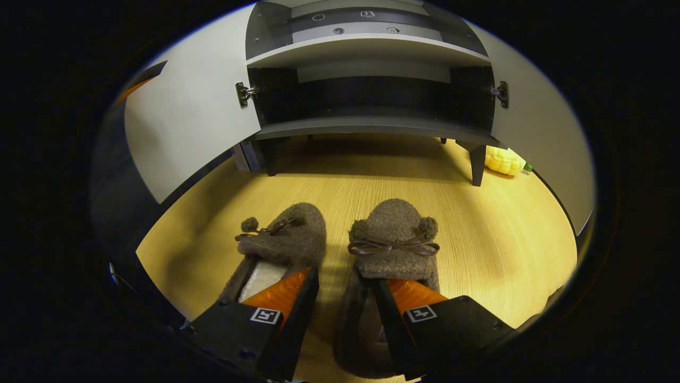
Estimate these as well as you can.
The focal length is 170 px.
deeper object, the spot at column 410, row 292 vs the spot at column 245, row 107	The spot at column 245, row 107.
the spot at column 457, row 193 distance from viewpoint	0.256 m.
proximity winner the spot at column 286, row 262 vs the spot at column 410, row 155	The spot at column 286, row 262.
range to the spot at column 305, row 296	0.090 m.
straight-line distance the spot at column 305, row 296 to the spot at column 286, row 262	0.046 m.
